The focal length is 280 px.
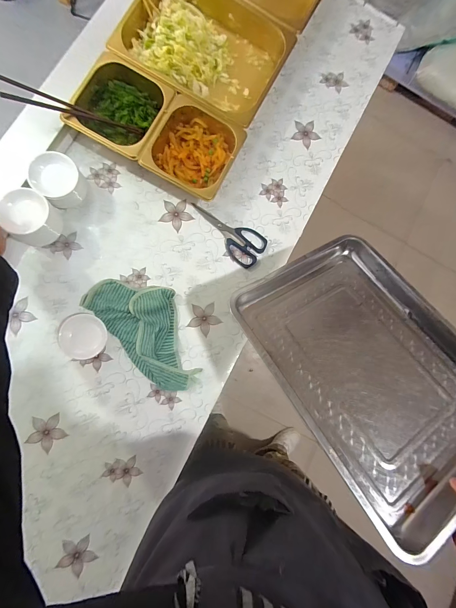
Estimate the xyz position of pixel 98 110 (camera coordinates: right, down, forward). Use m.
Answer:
(-0.272, -0.405, 0.578)

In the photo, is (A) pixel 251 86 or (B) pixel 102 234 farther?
(A) pixel 251 86

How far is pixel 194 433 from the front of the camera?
0.563m

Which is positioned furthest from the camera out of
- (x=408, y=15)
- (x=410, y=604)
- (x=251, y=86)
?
(x=408, y=15)

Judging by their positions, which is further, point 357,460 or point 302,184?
point 302,184

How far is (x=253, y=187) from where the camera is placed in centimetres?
63.6

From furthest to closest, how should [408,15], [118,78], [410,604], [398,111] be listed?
1. [398,111]
2. [408,15]
3. [118,78]
4. [410,604]

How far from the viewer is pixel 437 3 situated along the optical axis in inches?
55.77

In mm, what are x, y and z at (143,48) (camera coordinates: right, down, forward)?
(-185, -561, 606)

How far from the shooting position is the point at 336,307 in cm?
53.1

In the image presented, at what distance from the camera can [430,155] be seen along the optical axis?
5.840 ft

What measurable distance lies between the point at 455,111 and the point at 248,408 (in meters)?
2.217

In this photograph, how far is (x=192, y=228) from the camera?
0.605m

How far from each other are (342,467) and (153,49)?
2.832ft

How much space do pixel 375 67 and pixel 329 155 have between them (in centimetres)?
28.9

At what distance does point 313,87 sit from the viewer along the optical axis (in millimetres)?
686

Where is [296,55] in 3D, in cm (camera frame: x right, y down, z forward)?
(17.0, -61.8, 68.7)

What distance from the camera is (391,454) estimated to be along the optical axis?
0.430 meters

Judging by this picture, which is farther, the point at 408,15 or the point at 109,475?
the point at 408,15

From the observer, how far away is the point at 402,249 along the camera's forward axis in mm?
1609

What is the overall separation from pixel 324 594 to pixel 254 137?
773mm

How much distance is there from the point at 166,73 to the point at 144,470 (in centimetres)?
83.2

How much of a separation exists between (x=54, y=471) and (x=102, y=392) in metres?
0.155
